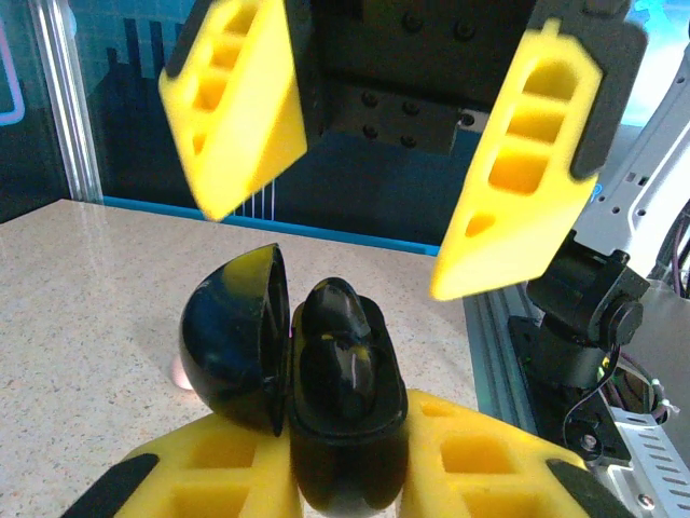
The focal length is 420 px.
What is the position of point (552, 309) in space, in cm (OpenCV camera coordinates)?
(18.5, 4.5, 37.3)

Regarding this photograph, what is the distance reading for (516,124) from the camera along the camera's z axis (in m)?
0.095

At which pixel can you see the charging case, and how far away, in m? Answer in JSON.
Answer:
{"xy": [345, 442], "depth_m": 0.061}

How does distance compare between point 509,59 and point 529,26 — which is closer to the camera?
point 529,26

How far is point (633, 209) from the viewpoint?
13.13 inches

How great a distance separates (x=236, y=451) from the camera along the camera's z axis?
0.223 ft

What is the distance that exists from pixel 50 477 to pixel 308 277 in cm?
34.8

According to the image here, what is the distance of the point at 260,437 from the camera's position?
0.223 feet

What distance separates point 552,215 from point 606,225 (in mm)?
315

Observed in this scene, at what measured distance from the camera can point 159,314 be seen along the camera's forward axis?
0.476 m

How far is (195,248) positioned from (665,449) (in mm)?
595

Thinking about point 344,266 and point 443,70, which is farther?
point 344,266

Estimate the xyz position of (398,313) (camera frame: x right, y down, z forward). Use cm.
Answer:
(6.6, 6.8, 51.8)

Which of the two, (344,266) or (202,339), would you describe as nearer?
(202,339)

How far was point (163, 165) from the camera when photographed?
755 millimetres

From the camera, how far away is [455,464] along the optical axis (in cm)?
6.7

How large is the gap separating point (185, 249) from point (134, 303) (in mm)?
144

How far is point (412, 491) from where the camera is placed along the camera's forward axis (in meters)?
0.060
